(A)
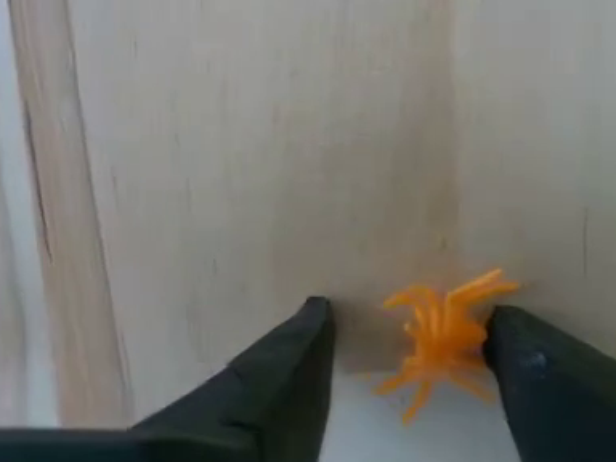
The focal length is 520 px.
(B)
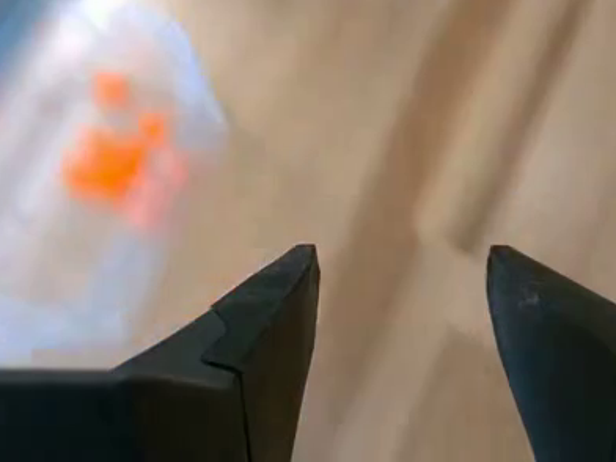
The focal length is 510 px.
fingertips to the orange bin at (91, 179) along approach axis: 240 millimeters
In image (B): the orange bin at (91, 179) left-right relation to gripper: Left
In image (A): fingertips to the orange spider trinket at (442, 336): 8 millimeters
